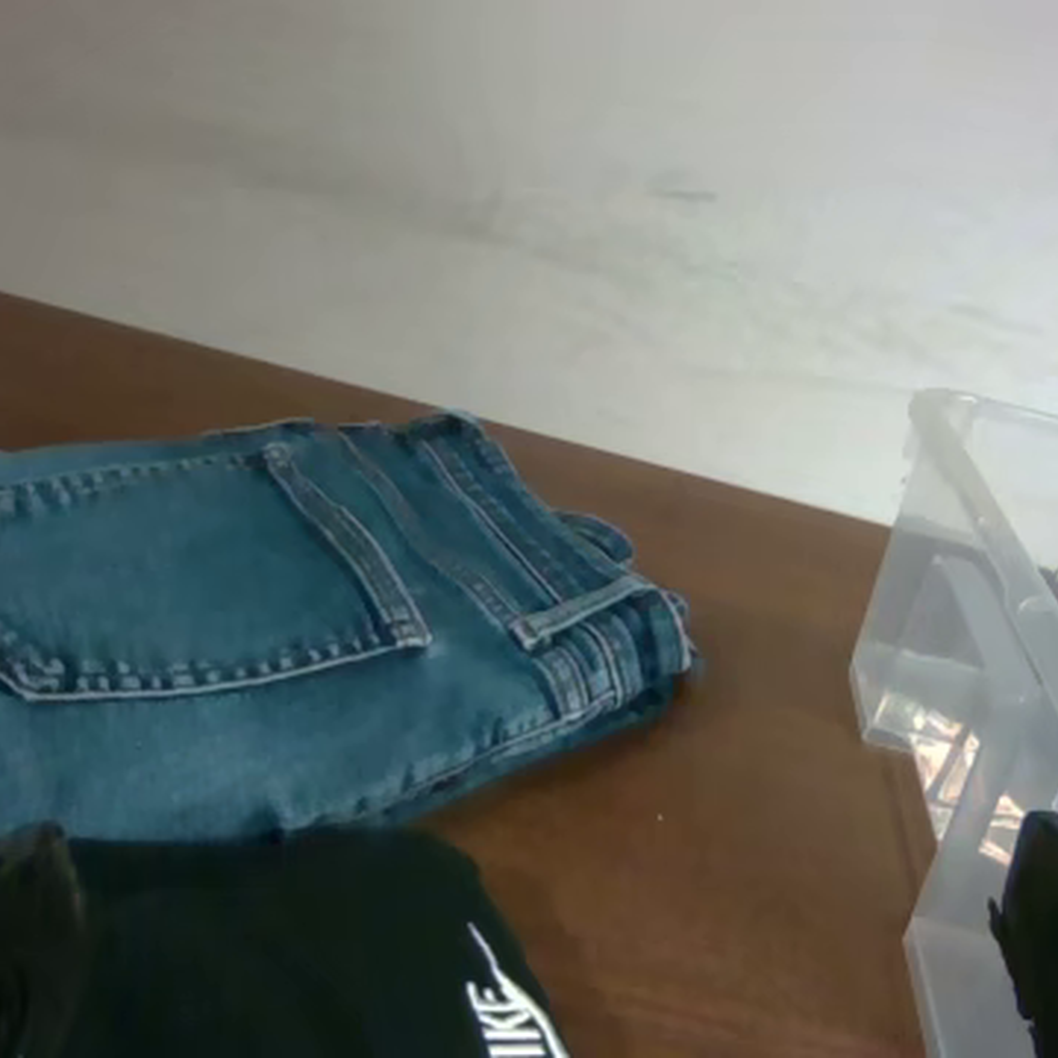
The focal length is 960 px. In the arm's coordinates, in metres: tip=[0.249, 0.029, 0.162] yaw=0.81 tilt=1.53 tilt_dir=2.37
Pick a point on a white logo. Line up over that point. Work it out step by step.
White logo: at (501, 1000)
Where the gripper would land: below the picture
Error right in the picture ~ 0.017 m
Error up in the picture ~ 0.081 m
Picture right, in the arm's axes = (cos(yaw), sin(yaw)) = (cos(0.81), sin(0.81)) = (0.689, 0.724)
Picture up, in the arm's axes = (-sin(yaw), cos(yaw)) = (-0.724, 0.689)
Move = error right * picture right + error up * picture up = 0.017 * (0.689, 0.724) + 0.081 * (-0.724, 0.689) = (-0.047, 0.068) m
New position = tip + move = (0.249, 0.029) + (-0.047, 0.068) = (0.202, 0.097) m
Distance to move = sqrt((-0.047)**2 + 0.068**2) = 0.083 m
Lined up before moving (within 0.02 m)? 0.083 >= 0.02, so no
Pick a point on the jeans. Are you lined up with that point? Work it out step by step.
Jeans: at (239, 633)
Where the gripper would land: below the picture
Error right in the picture ~ -0.078 m
Error up in the picture ~ 0.189 m
Picture right, in the arm's axes = (cos(yaw), sin(yaw)) = (cos(0.81), sin(0.81)) = (0.689, 0.724)
Picture up, in the arm's axes = (-sin(yaw), cos(yaw)) = (-0.724, 0.689)
Move = error right * picture right + error up * picture up = -0.078 * (0.689, 0.724) + 0.189 * (-0.724, 0.689) = (-0.191, 0.074) m
New position = tip + move = (0.249, 0.029) + (-0.191, 0.074) = (0.058, 0.103) m
Distance to move = sqrt((-0.191)**2 + 0.074**2) = 0.205 m
Lined up (within 0.02 m)? 0.205 >= 0.02, so no
